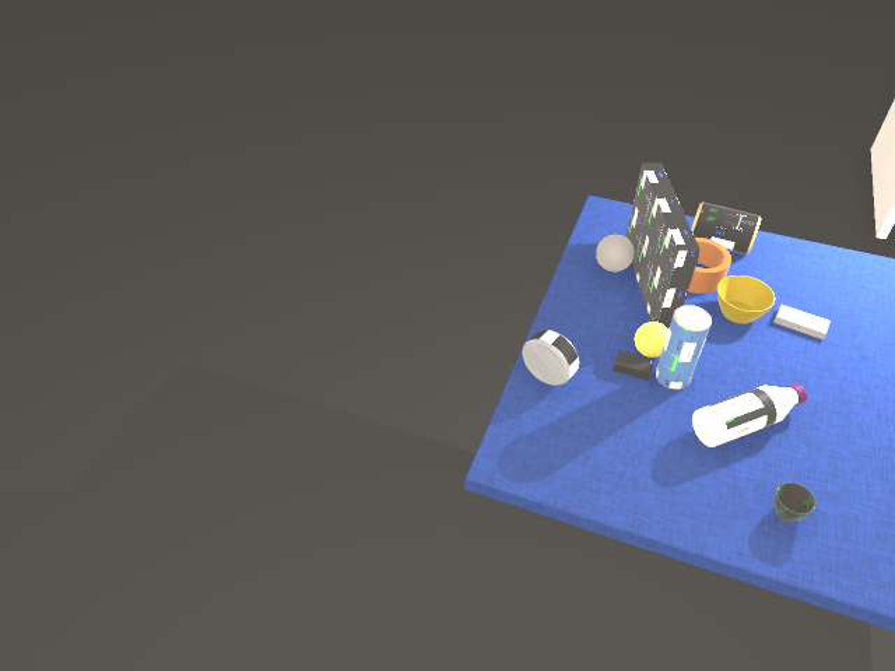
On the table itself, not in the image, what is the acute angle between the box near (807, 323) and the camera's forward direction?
59 deg

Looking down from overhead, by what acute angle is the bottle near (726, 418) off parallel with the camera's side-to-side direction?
23 deg

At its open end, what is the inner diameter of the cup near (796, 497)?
4.6 cm

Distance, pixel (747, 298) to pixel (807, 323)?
10.3 cm

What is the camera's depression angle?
45 deg

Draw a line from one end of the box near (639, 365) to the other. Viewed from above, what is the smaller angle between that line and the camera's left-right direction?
22 deg

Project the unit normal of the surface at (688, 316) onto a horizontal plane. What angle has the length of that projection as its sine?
1 deg

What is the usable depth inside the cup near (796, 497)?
3.0 cm

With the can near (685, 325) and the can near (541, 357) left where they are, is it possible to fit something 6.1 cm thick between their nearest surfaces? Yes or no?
yes

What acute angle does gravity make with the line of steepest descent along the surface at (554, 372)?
0 deg

